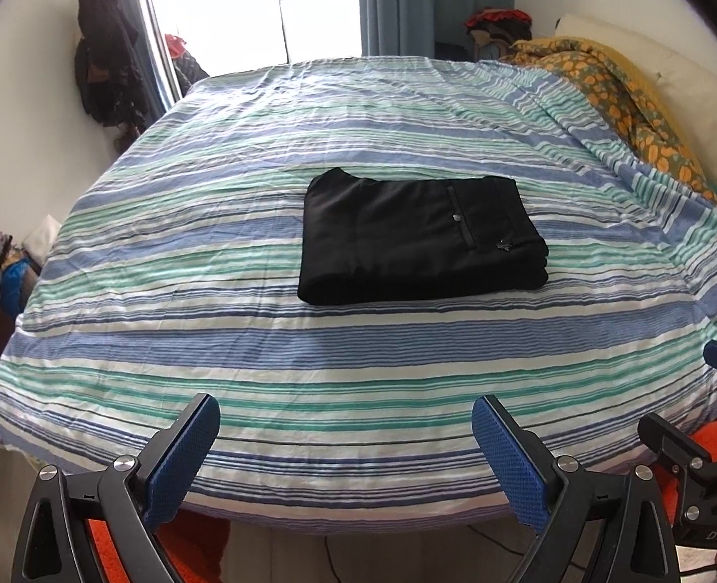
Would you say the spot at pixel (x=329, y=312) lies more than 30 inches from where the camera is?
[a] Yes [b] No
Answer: b
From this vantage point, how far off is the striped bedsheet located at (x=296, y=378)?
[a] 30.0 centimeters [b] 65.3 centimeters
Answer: a
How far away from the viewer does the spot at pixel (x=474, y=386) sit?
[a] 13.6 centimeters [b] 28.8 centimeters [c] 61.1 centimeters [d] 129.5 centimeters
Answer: b
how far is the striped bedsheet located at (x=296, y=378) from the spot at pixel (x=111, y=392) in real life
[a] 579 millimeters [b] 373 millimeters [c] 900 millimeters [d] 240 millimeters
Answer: d
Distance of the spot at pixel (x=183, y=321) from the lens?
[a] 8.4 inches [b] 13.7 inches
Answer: b
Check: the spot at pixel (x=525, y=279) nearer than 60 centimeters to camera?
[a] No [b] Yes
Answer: b
